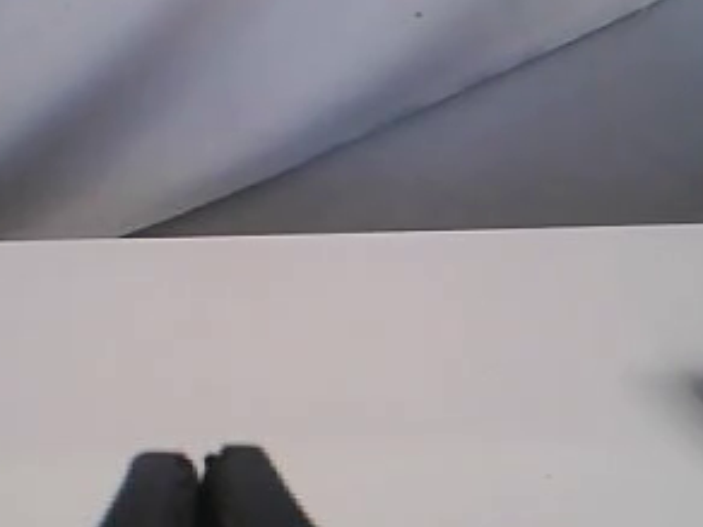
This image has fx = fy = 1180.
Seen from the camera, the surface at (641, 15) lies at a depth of 36.7 in.
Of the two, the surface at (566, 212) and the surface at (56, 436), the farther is the surface at (566, 212).
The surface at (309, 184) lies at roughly 37.2 in from the camera.
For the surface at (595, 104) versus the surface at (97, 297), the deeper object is the surface at (595, 104).
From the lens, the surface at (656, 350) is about 23.3 in away.
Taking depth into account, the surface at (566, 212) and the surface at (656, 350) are 16.1 in apart.
